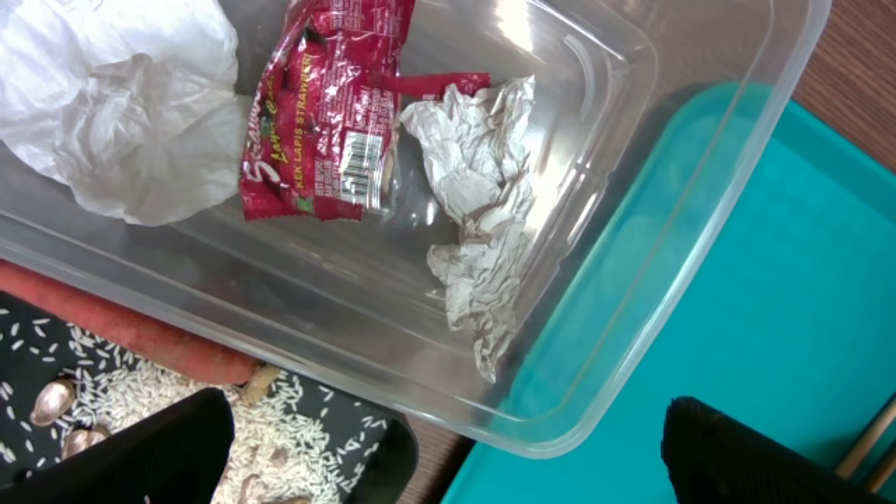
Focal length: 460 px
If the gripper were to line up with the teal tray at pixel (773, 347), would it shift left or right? Right.
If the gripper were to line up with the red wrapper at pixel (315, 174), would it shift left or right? Left.
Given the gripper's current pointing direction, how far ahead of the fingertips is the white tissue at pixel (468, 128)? 14.2cm.
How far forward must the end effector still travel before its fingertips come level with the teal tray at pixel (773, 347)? 15.8cm.
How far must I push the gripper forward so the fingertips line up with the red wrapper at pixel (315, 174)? 12.6cm.
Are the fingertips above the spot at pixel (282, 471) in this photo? Yes.
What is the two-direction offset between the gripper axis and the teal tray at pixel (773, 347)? Right by 20.4cm; down by 10.6cm.
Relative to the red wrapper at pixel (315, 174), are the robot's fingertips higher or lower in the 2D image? Lower.
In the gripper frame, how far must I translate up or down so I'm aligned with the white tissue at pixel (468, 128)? Up by 3.2cm.
